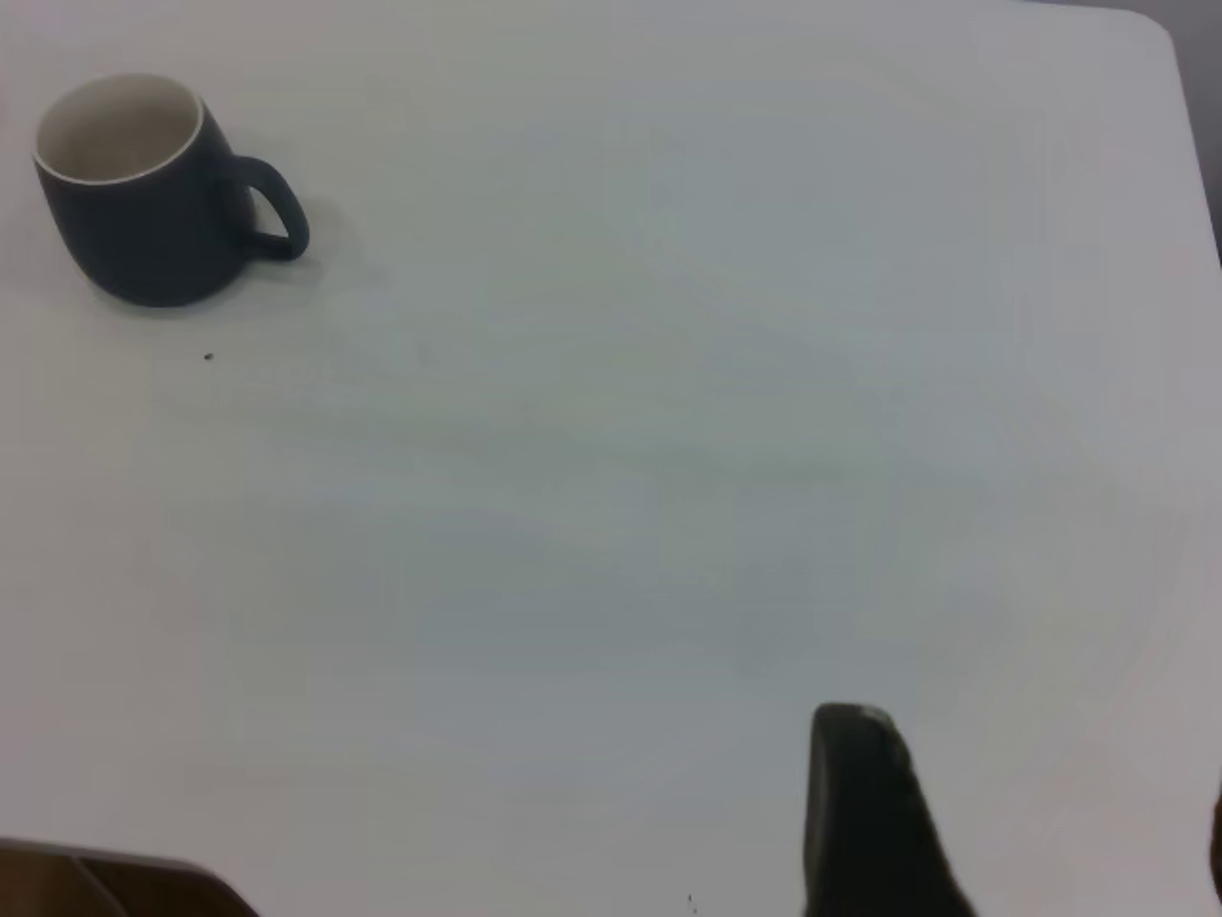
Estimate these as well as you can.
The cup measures 88mm across.
